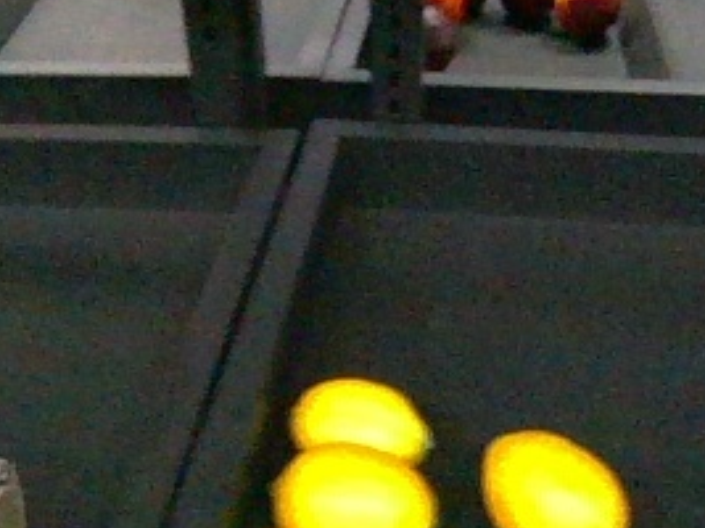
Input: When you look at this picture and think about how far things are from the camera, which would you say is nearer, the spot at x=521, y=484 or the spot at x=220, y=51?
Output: the spot at x=521, y=484
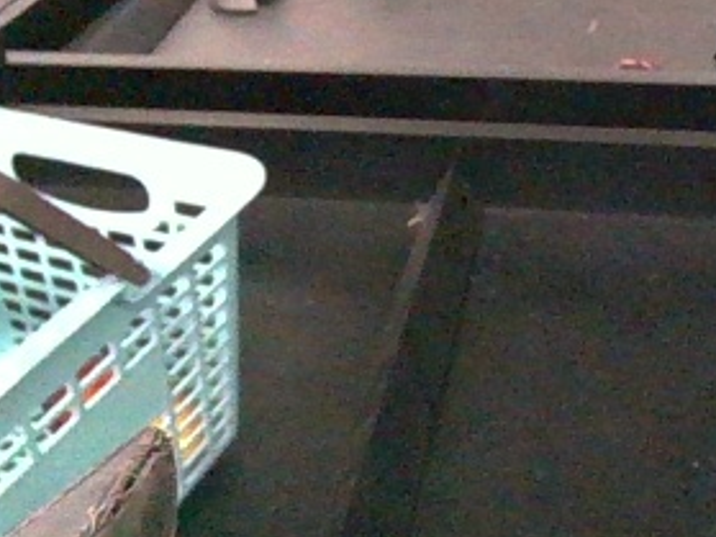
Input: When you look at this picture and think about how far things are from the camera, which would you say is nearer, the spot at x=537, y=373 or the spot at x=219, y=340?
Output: the spot at x=219, y=340
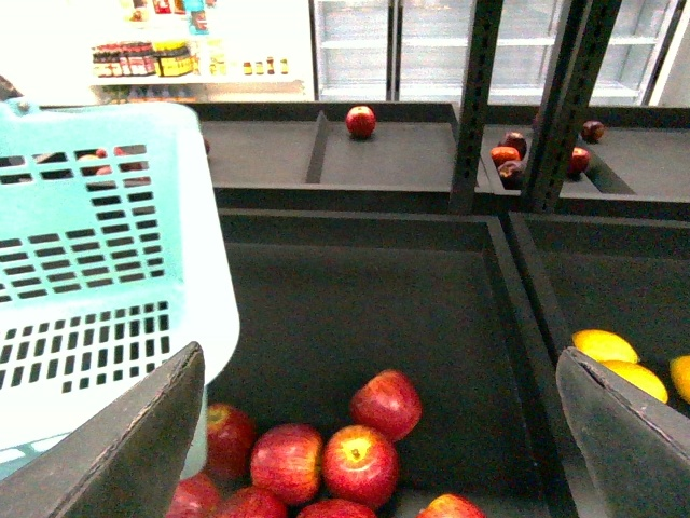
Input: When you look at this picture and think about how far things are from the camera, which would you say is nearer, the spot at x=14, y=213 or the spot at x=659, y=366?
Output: the spot at x=14, y=213
